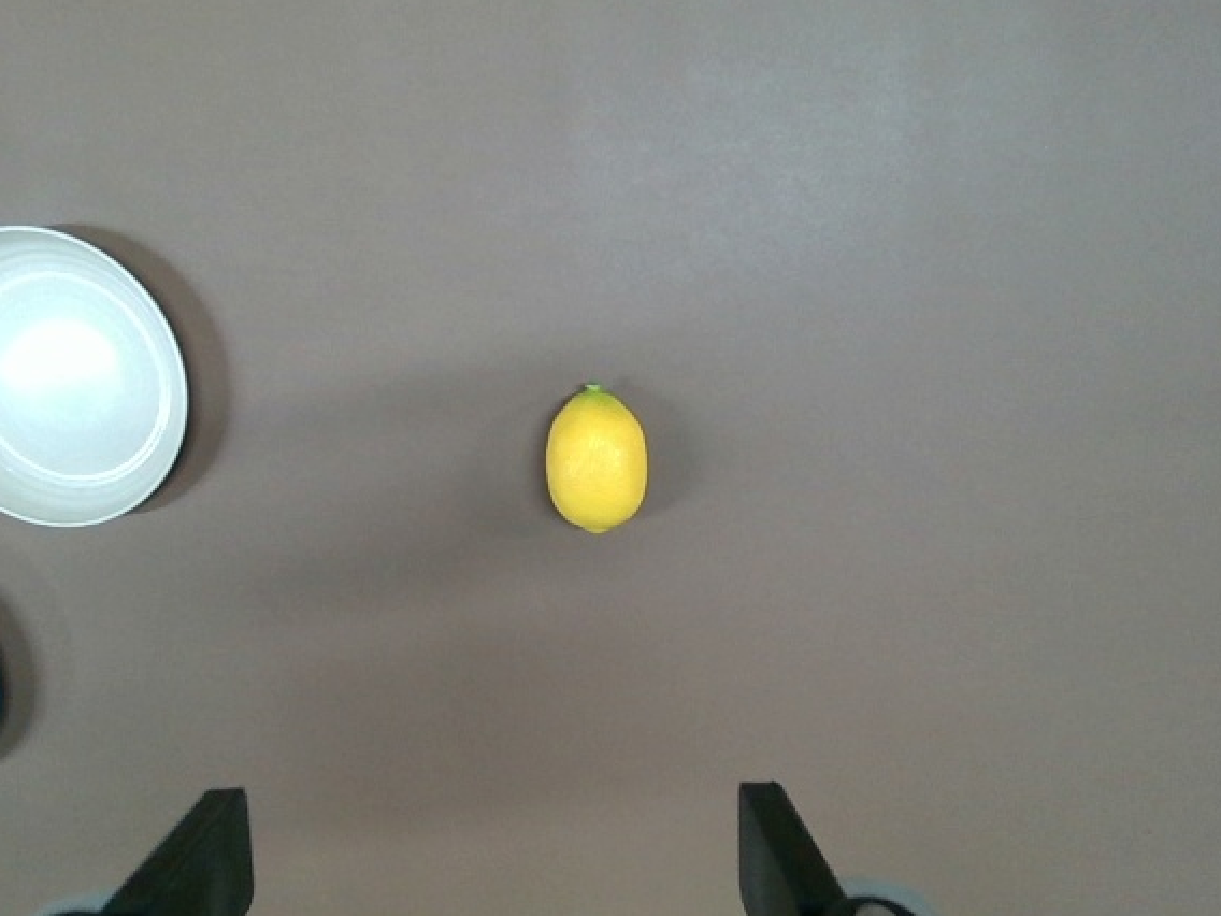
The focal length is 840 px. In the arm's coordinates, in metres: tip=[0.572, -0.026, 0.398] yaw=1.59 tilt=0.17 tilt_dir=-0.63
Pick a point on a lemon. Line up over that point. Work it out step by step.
Lemon: pixel (596, 446)
Spot straight below the gripper: (584, 453)
Gap right in the image ≈ 0.007 m
Gap up in the image ≈ 0.005 m
Image right, in the arm's axes = (cos(yaw), sin(yaw)) = (cos(1.59), sin(1.59)) = (-0.019, 1.000)
Image up, in the arm's axes = (-sin(yaw), cos(yaw)) = (-1.000, -0.019)
Move = gap right × image right + gap up × image up = 0.007 × (-0.019, 1.000) + 0.005 × (-1.000, -0.019) = (-0.005, 0.007) m
Target = tip + move = (0.572, -0.026) + (-0.005, 0.007) = (0.567, -0.019) m
Length of the move = √((-0.005)² + 0.007²) = 0.009 m
Lined up already (within 0.02 m)? 0.009 < 0.02, so yes
